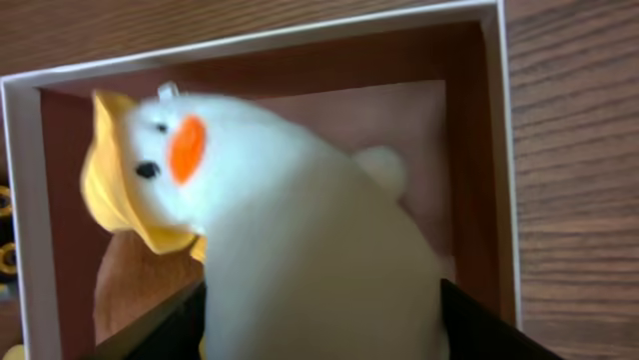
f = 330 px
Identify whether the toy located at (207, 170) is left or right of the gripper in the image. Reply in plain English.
In the photo, the toy located at (207, 170) is found to the left of the gripper.
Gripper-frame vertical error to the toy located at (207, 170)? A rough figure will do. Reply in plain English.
In the end effector's frame, the toy located at (207, 170)'s up/down displacement from the approach line is 3 cm up.
